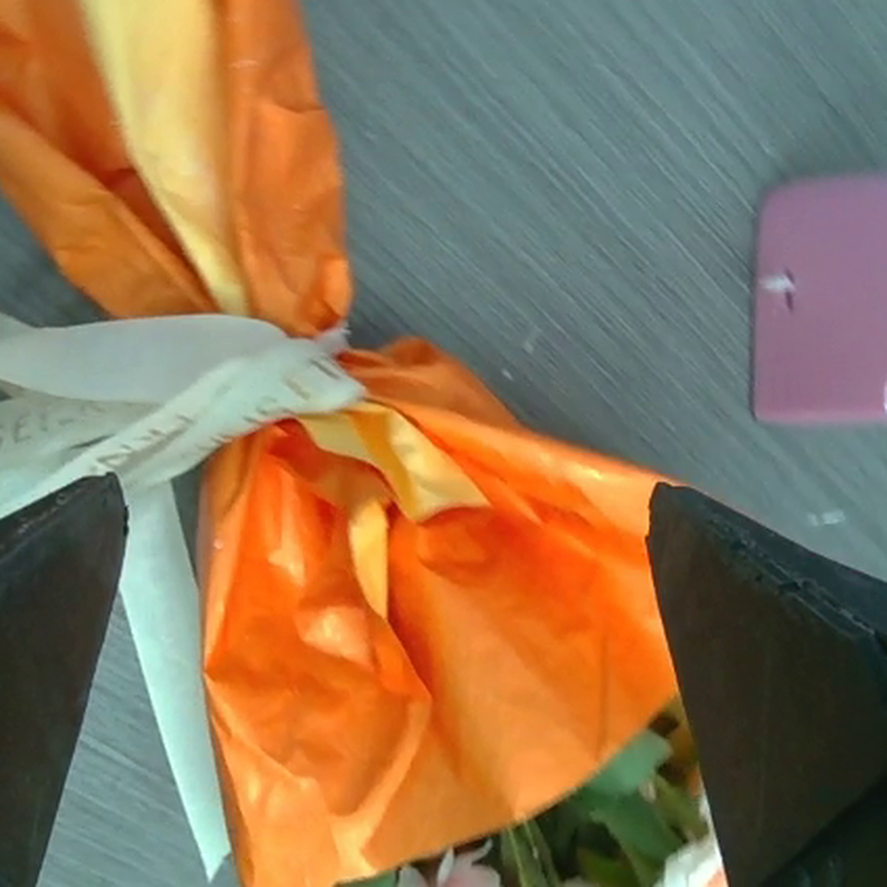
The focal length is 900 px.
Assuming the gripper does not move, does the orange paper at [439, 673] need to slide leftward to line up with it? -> yes
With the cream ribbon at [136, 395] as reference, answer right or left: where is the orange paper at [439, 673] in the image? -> right
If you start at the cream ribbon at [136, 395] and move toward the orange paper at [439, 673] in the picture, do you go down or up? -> down
